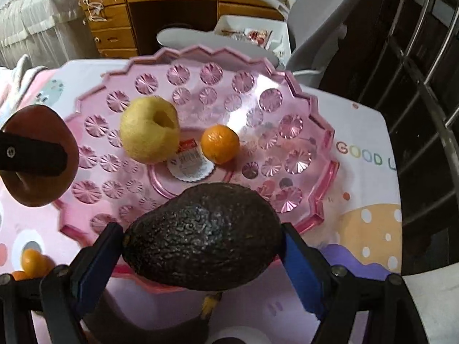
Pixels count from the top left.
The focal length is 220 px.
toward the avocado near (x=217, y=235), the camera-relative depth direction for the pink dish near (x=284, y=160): closer
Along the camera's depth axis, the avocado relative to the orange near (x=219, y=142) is closer.
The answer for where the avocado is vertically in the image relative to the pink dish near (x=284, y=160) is down.
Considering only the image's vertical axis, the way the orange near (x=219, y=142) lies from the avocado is up.
